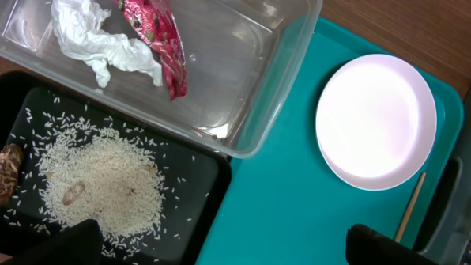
In the left-right direction, the white tissue is displaced from the claw by 6 in to the left.
The left-right offset of the red wrapper with respect to the end effector is 3 in to the left.
Measured in the wrist cam image, the white tissue's vertical distance from the end effector's aim line is 2 in up.
Measured in the wrist cam image, the red wrapper's vertical distance from the end effector's aim line is 3 in up.
Relative to my fingers, the black tray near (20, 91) is on my left.
